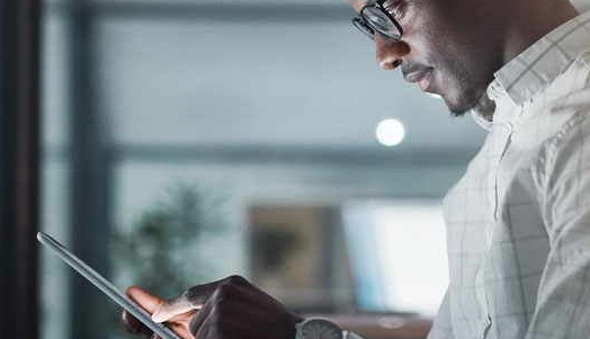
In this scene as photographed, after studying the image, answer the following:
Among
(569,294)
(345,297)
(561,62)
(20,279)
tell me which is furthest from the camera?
(345,297)

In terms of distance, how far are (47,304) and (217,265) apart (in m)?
0.62

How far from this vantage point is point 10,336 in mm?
2559

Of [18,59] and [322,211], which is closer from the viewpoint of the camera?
[18,59]

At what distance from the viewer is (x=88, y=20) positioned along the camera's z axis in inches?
131

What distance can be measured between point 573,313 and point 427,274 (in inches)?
86.4

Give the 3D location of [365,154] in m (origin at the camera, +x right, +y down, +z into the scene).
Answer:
(0.24, -0.05, 3.34)

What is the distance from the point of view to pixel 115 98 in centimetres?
333

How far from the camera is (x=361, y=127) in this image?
3.36m

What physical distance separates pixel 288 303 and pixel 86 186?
0.82 meters

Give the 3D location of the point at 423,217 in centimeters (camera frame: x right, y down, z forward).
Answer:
(43, 16, 318)

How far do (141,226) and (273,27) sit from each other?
0.85m

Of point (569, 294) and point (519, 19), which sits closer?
point (569, 294)

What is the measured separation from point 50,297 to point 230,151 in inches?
31.7

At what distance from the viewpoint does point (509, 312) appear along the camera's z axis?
3.35 feet

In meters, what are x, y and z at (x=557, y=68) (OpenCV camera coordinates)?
(0.30, -0.12, 1.12)

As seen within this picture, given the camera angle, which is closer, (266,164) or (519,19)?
(519,19)

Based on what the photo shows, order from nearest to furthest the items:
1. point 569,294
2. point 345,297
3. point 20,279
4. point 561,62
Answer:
point 569,294
point 561,62
point 20,279
point 345,297

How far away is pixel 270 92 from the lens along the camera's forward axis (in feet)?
11.0

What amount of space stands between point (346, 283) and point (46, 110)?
1.18 m

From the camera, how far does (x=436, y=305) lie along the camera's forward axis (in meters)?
3.01

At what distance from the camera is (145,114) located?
3.32m

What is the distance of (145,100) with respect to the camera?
10.9ft
